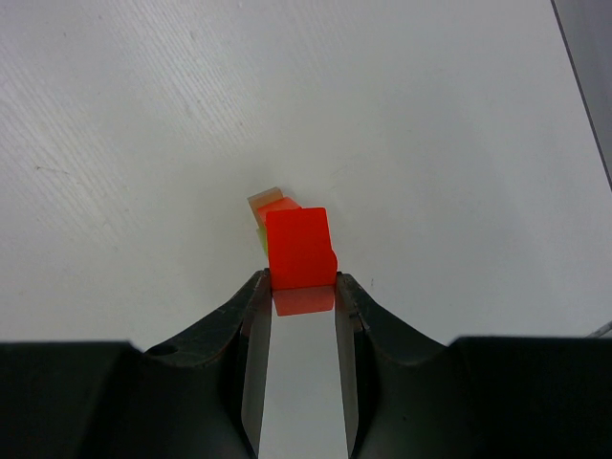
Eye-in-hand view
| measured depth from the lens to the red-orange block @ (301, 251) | 147 millimeters. |
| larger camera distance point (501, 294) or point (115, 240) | Point (501, 294). |
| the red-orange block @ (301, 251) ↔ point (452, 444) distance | 114 millimeters. |
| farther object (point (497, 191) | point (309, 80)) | Point (497, 191). |
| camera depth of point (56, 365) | 33 millimeters. |
